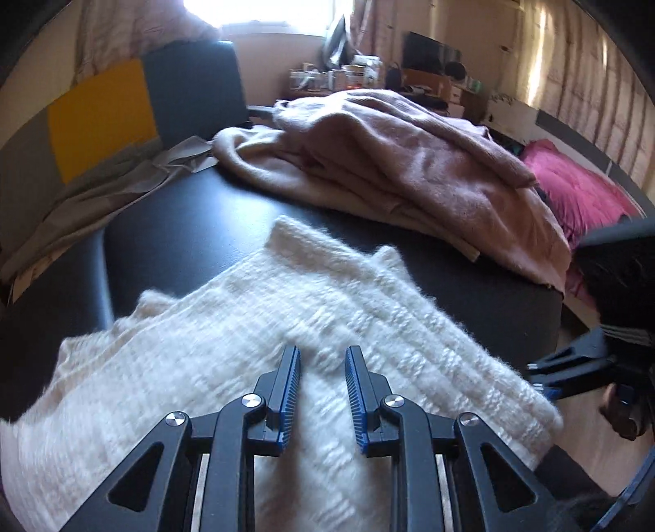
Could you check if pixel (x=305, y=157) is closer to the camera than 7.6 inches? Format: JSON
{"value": false}
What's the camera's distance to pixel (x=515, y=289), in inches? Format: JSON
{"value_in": 8.2}
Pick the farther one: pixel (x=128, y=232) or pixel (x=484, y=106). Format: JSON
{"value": "pixel (x=484, y=106)"}
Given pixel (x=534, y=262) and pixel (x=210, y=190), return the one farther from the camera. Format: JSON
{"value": "pixel (x=210, y=190)"}
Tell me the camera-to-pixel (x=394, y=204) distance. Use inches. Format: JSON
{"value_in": 9.9}
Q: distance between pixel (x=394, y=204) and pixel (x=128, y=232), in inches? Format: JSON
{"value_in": 13.1}
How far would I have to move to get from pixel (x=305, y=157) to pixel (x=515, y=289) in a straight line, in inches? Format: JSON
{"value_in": 11.7}
